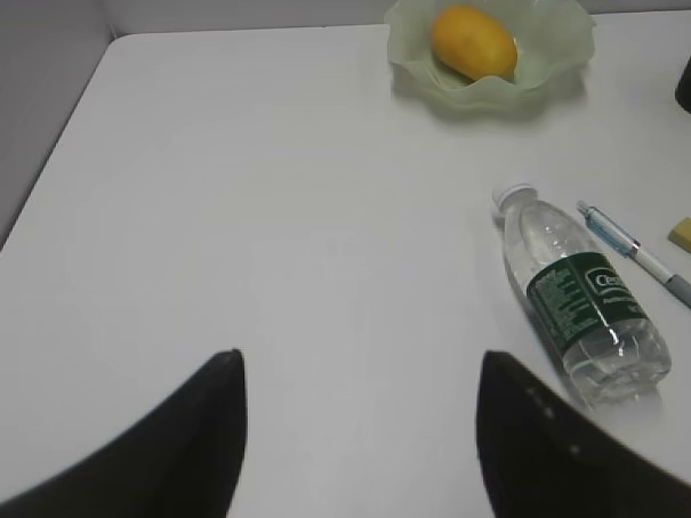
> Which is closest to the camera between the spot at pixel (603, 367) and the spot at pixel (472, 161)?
The spot at pixel (603, 367)
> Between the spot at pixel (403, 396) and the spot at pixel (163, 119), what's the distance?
38.5 centimeters
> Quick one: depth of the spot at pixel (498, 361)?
11.3 centimeters
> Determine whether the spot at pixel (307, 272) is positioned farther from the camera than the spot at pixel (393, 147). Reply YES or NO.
NO
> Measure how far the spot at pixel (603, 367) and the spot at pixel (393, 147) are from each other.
28.1 centimeters
